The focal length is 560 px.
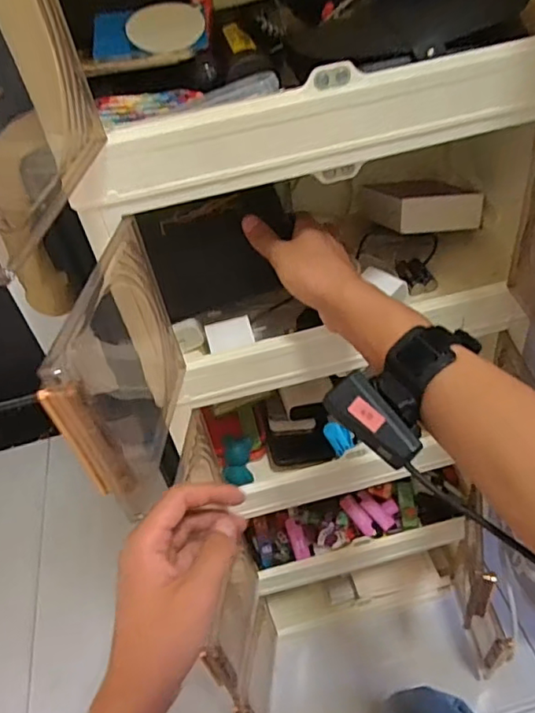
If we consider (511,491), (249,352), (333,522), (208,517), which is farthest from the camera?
(333,522)

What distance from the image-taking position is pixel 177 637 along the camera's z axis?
0.317m

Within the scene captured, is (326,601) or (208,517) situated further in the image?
(326,601)

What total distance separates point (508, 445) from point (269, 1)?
0.408m

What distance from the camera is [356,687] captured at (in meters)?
0.851

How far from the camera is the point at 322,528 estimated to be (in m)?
0.783

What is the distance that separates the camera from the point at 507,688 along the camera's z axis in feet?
2.776

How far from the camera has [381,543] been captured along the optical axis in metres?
0.773

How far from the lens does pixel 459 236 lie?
59.5 cm

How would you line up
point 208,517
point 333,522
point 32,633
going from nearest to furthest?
point 208,517
point 333,522
point 32,633

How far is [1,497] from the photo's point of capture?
111.4 centimetres

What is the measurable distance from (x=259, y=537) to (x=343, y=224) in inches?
17.68

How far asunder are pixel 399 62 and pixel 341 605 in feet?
2.679

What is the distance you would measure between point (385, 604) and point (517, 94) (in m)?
0.779

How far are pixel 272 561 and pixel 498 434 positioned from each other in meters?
0.518

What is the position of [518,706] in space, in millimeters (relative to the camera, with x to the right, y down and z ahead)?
(373, 521, 830)

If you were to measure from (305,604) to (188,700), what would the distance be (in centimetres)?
23.2

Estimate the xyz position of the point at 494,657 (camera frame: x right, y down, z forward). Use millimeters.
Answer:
(308, 409, 758)

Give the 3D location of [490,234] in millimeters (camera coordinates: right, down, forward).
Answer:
(228, -125, 571)

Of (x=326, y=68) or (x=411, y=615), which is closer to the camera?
(x=326, y=68)

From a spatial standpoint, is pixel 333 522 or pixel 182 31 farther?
pixel 333 522

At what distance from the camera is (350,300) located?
395 mm

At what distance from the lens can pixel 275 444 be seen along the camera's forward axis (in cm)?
68.8
